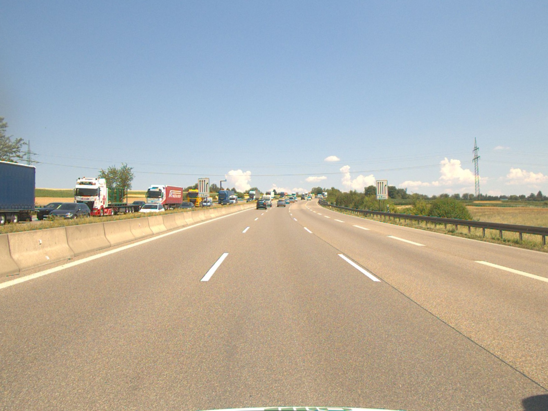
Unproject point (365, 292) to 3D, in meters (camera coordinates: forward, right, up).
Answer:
(9.83, 1.63, -1.47)

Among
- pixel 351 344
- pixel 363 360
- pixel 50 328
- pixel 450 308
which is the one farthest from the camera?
pixel 450 308

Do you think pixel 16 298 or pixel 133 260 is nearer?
pixel 16 298

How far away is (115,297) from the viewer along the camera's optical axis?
357 inches

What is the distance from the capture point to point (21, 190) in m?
38.5

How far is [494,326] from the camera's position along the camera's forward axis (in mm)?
7229

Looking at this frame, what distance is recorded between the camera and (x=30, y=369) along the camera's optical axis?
16.7 feet

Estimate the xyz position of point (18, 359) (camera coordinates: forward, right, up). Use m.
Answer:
(5.45, -2.50, -1.44)

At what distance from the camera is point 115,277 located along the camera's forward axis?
11.4 metres

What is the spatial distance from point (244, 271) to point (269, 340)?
6.22 meters

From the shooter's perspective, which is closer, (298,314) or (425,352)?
(425,352)

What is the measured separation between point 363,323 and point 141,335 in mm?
2852

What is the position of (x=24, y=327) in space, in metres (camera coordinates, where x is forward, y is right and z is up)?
(6.92, -3.11, -1.44)

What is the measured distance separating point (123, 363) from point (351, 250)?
13726 mm

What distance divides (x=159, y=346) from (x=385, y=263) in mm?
9755

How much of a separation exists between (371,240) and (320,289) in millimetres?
13640

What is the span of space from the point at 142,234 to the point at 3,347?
18.3 metres

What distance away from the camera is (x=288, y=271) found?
12.8m

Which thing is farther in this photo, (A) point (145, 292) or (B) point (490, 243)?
(B) point (490, 243)

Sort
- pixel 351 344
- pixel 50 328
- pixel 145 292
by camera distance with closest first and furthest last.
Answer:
pixel 351 344 < pixel 50 328 < pixel 145 292

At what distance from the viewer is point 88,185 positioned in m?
55.9

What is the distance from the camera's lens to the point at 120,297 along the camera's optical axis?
29.8 feet

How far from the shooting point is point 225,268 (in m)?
13.3
